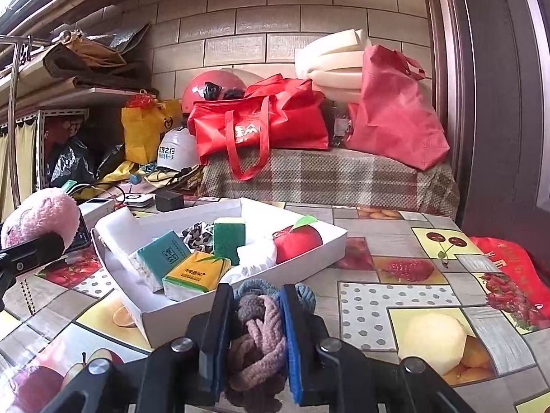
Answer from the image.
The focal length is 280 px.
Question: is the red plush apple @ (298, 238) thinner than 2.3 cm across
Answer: no

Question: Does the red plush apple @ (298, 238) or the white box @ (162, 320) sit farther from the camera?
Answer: the red plush apple

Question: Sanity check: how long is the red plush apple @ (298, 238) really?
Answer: 5.5 cm

